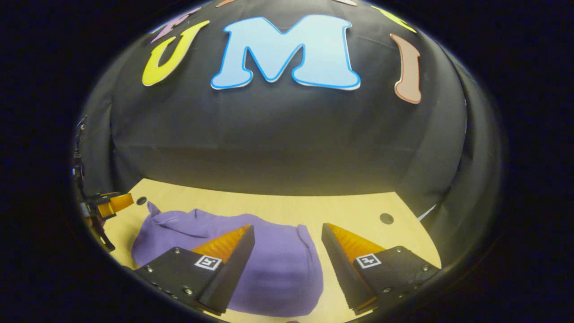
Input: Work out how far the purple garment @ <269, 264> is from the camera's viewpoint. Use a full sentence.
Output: The purple garment @ <269, 264> has a depth from the camera of 219 millimeters.
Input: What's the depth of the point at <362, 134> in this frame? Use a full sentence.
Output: Seen from the camera, the point at <362, 134> lies at a depth of 329 millimeters.
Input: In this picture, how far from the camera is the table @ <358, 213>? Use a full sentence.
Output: The z-distance from the camera to the table @ <358, 213> is 372 millimeters.
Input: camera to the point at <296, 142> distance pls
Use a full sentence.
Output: Seen from the camera, the point at <296, 142> lies at a depth of 342 millimeters.
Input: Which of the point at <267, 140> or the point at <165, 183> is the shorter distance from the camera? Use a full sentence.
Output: Comparing the point at <267, 140> with the point at <165, 183>, the nearer to the camera is the point at <267, 140>.
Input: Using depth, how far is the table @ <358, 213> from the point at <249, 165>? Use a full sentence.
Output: distance from the table @ <358, 213> to the point at <249, 165> is roughly 355 millimeters
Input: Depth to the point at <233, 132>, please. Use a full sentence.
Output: Relative to the camera, the point at <233, 132> sits at a depth of 328 millimeters.
